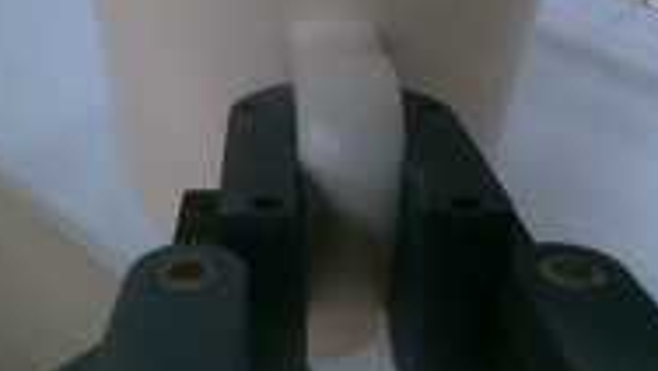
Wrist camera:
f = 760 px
Nearer to camera: the point at 75,166, or the point at 421,82?
The point at 421,82 is nearer the lens.
Judge whether the point at 390,295 lies more than 230 millimeters away from the camera.
No
If I'm looking through this camera, how far away is the point at 82,148? (Unit: millimeters)
Somewhere near 180 millimeters.
Q: distance between the point at 421,82 and the point at 589,89? (Unit: millimeters)
Best guess: 104 millimeters.
Could you tell me how far apart the point at 204,253 and the point at 82,148 really are? (Unit: millimeters)
That's roughly 118 millimeters.
Range to the point at 204,253? (Unit: millimeters)
Maybe 73 millimeters.
Give me the depth of the point at 589,89. (Unit: millimeters)
Its depth is about 206 millimeters.
what depth is the point at 169,110 at
(Unit: millimeters)
127 millimeters from the camera.
